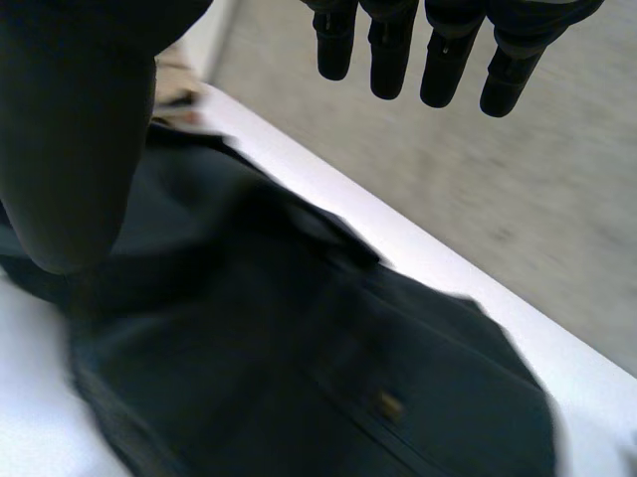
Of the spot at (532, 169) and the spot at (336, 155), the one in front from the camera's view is the spot at (532, 169).
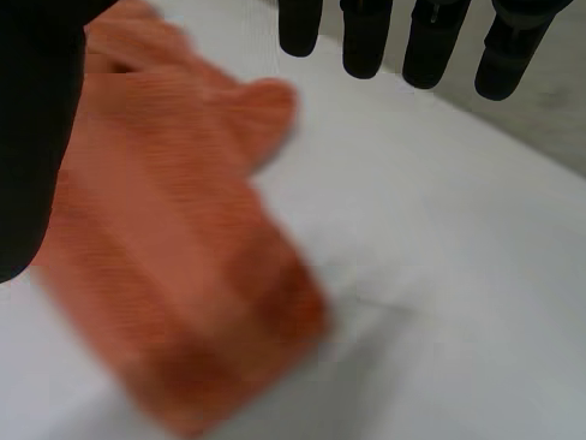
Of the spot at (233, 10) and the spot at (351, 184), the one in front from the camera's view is the spot at (351, 184).
